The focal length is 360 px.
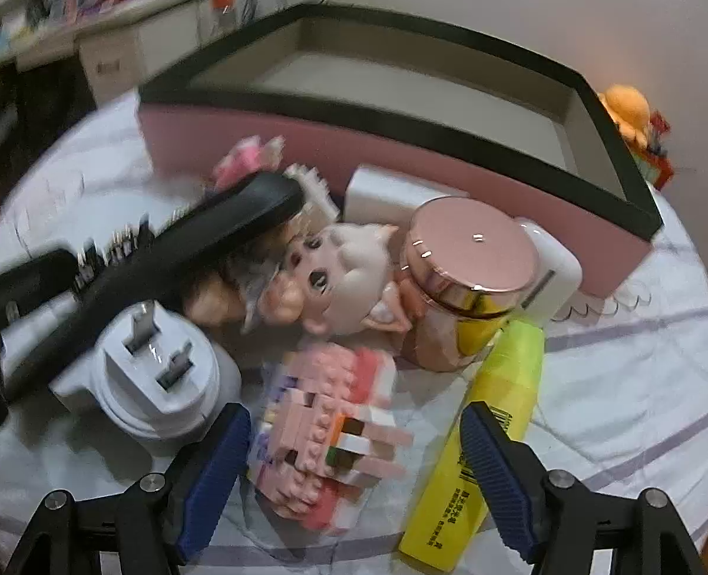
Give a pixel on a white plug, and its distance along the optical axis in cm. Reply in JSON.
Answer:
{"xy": [153, 373], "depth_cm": 8.3}

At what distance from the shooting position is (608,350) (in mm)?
152

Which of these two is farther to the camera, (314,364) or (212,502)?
(314,364)

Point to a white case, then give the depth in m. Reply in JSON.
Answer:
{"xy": [394, 189], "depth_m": 0.148}

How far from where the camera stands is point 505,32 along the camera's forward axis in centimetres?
82.8

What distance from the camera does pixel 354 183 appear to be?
0.148 m

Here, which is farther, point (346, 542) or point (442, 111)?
point (442, 111)

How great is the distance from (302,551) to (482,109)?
1.078 ft

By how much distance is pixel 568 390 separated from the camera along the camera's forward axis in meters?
0.138

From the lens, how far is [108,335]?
0.279ft

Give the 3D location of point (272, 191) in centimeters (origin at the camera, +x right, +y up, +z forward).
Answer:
(-2.5, 3.0, 10.7)

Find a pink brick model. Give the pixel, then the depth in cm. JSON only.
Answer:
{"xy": [330, 432], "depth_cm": 8.4}

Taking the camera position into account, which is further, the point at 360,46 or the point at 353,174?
the point at 360,46

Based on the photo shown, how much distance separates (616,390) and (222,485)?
0.570ft

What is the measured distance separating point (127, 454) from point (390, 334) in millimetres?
110

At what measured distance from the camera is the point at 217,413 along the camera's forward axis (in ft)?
0.310

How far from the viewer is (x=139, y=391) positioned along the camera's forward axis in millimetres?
80

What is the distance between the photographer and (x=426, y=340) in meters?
0.127

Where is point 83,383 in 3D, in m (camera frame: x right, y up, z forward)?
(-0.088, -0.029, 0.091)

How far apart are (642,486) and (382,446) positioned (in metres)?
0.140

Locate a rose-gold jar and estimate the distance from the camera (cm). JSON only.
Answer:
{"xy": [466, 273], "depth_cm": 10.8}

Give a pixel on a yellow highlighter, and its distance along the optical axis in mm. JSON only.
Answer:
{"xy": [512, 367], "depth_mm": 129}
